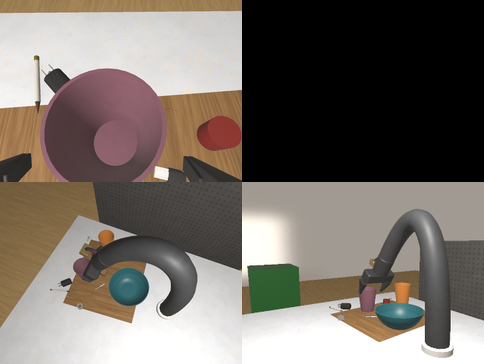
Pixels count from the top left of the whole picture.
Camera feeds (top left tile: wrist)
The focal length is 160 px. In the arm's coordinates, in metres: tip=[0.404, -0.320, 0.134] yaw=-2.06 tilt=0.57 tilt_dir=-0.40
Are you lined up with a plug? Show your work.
Plug: at (169, 174)
Going straight down, the gripper lands at: (116, 163)
Gap right in the picture ~ 0.059 m
Gap up in the picture ~ -0.011 m
Picture right, in the arm's axes = (cos(yaw), sin(yaw)) = (cos(-2.06), sin(-2.06)) = (-0.470, -0.883)
Picture up, in the arm's axes = (-sin(yaw), cos(yaw)) = (0.883, -0.470)
Move = gap right * picture right + gap up * picture up = 0.059 * (-0.470, -0.883) + (-0.011) * (0.883, -0.470) = (-0.037, -0.047) m
Target = tip + move = (0.404, -0.320) + (-0.037, -0.047) = (0.367, -0.367) m
Length of the move = sqrt((-0.037)**2 + (-0.047)**2) = 0.060 m
Lined up (within 0.02 m)? 0.060 >= 0.02, so no
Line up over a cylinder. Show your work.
Cylinder: at (219, 134)
Going straight down, the gripper lands at: (116, 163)
Gap right in the picture ~ 0.112 m
Gap up in the picture ~ 0.030 m
Picture right, in the arm's axes = (cos(yaw), sin(yaw)) = (cos(-2.06), sin(-2.06)) = (-0.470, -0.883)
Picture up, in the arm's axes = (-sin(yaw), cos(yaw)) = (0.883, -0.470)
Move = gap right * picture right + gap up * picture up = 0.112 * (-0.470, -0.883) + 0.030 * (0.883, -0.470) = (-0.026, -0.113) m
Target = tip + move = (0.404, -0.320) + (-0.026, -0.113) = (0.378, -0.433) m
Length of the move = sqrt((-0.026)**2 + (-0.113)**2) = 0.116 m
Lined up before the move (within 0.02 m)? 0.116 >= 0.02, so no
